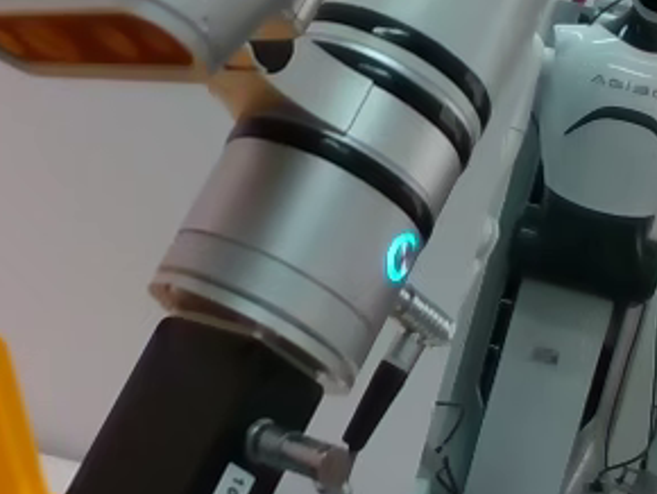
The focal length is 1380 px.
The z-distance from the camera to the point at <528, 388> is 255 cm.
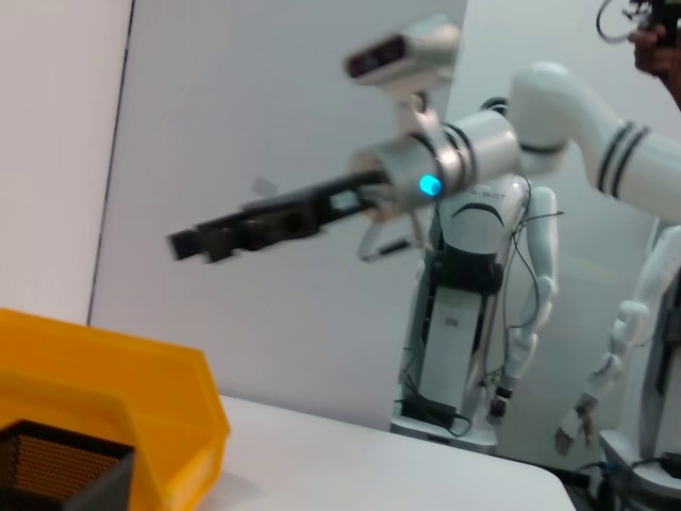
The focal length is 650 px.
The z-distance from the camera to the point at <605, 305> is 281 cm.
